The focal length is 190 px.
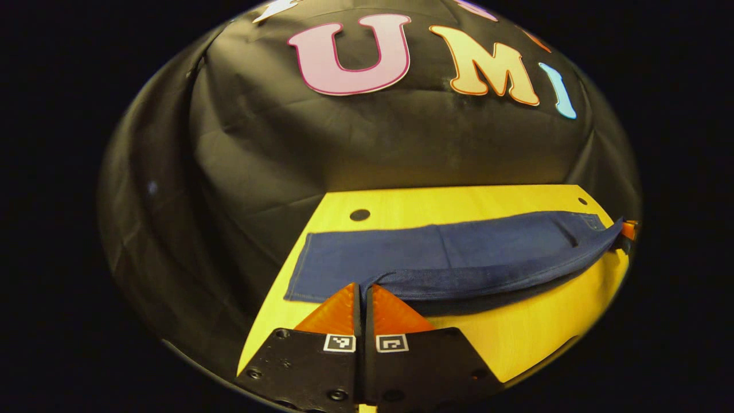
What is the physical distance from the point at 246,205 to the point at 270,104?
457 mm

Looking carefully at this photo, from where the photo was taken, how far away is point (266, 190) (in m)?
0.614

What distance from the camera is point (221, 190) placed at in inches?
23.38

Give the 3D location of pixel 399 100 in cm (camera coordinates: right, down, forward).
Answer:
(8.8, -34.5, 41.7)

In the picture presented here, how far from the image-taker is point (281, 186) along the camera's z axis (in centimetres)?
60.7

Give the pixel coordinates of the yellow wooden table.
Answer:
(516,332)

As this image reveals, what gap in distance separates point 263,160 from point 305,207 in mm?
254

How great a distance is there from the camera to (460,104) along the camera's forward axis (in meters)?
0.393

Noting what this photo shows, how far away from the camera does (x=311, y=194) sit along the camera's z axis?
0.632 metres

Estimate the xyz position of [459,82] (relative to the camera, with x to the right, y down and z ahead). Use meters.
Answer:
(0.260, -0.413, 0.349)

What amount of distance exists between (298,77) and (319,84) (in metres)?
0.077

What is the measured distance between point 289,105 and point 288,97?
0.032 meters

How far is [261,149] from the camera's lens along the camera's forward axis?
1.706ft

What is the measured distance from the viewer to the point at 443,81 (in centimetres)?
35.9

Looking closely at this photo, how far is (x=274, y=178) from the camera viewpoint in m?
0.589
